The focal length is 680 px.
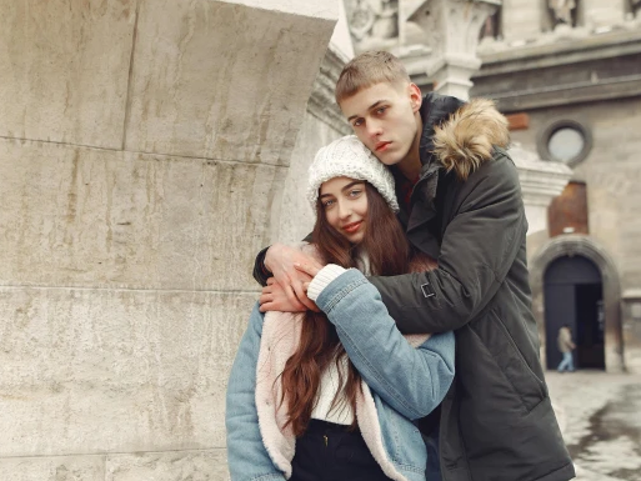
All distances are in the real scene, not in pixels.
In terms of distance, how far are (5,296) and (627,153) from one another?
15.7 m

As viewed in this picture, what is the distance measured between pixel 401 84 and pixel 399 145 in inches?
5.4

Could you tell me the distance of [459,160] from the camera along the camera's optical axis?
1430 mm

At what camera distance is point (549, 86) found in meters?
15.7

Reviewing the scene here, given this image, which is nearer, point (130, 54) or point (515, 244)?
point (515, 244)

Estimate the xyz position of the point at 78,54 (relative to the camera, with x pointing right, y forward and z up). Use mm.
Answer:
(-597, 1711, 459)

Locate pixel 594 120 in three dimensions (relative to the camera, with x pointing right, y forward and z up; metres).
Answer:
(6.41, 15.61, 2.81)

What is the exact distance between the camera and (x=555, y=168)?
5238mm

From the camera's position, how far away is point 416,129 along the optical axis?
155 cm

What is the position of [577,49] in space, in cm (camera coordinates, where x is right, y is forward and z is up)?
(594, 1543, 440)

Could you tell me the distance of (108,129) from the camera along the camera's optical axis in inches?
72.8

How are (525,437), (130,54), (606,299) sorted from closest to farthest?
(525,437), (130,54), (606,299)

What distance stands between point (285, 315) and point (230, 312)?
647mm

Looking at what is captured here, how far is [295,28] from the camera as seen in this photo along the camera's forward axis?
1.76 meters

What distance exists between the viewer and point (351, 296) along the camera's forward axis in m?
1.30

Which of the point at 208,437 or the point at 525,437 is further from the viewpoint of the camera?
the point at 208,437

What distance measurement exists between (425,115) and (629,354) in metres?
14.7

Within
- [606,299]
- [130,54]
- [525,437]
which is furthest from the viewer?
[606,299]

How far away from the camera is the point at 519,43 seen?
1618 cm

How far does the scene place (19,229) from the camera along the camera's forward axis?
1.87 m

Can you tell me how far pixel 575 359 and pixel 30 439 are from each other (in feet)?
53.6

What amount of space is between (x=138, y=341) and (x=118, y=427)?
0.80 ft

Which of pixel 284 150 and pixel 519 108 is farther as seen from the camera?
pixel 519 108
